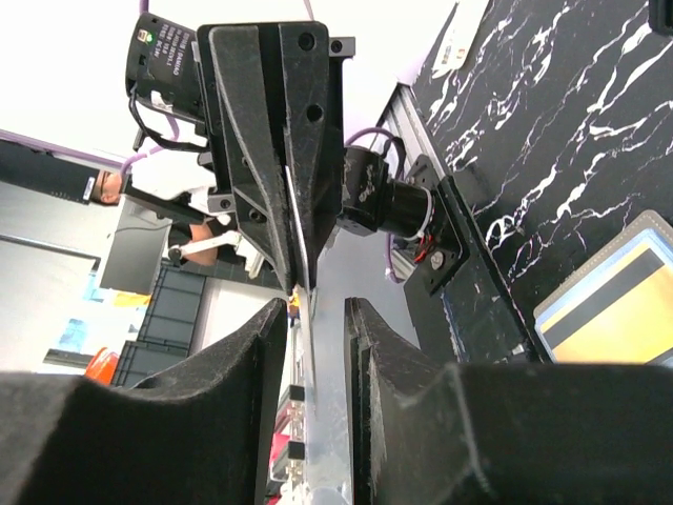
Which is at less depth: the holder near (620, 305) or the surface at (361, 419)? Return JSON.

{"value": "surface at (361, 419)"}

Say how far the surface at (361, 419) is from the holder near (620, 305). Measure in cm. Roughly is fine. Return JSON.

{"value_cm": 22}

Do you think the surface at (70, 290) or the surface at (170, 86) is closer to the camera? Return JSON.

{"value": "surface at (170, 86)"}

What's the depth to the surface at (498, 299)? Measure in cm. Roughly is fine. Return JSON.

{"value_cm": 35}

How far from the camera would you say the surface at (3, 222) is? Measure in cm. Roughly is fine. Return JSON.

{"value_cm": 271}

What depth does the camera see the surface at (492, 169) at? Measure in cm. Roughly is fine. Return JSON.

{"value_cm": 40}

Tell me the distance between the camera and the surface at (385, 41). Measure in cm. Roughly is fine. Return JSON.

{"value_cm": 63}

